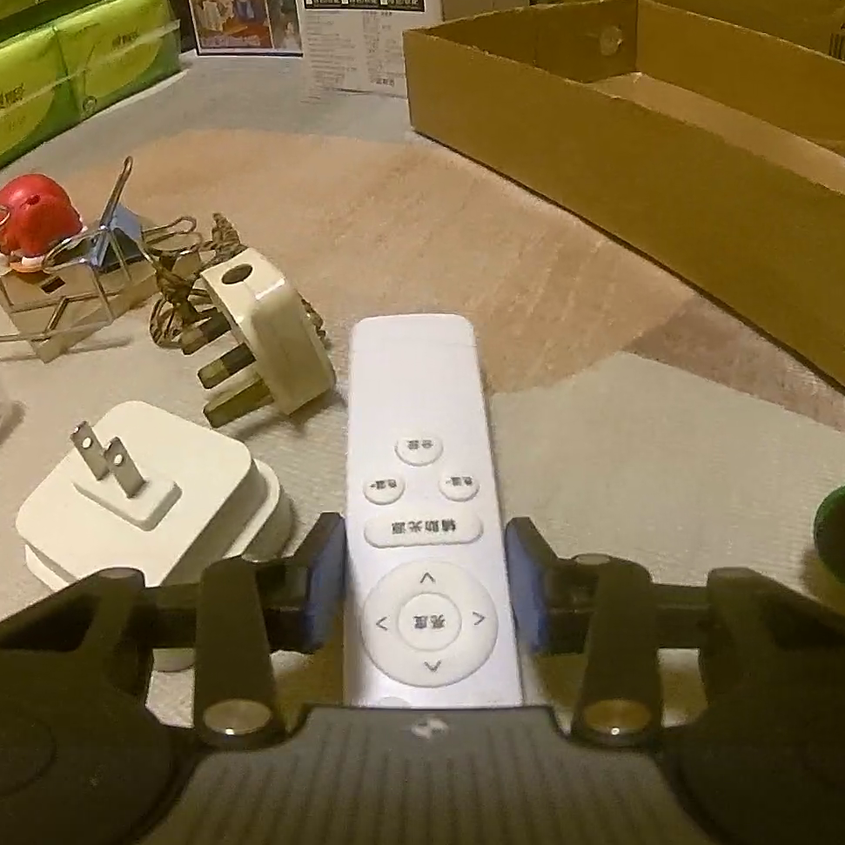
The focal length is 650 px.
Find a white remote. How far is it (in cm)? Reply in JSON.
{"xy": [428, 617], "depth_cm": 12.8}
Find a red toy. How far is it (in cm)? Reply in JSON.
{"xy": [42, 216], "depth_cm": 26.5}
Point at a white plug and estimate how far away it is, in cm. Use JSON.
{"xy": [157, 495], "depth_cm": 14.7}
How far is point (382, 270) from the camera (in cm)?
26.6
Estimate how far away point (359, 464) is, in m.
0.158
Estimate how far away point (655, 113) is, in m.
0.218
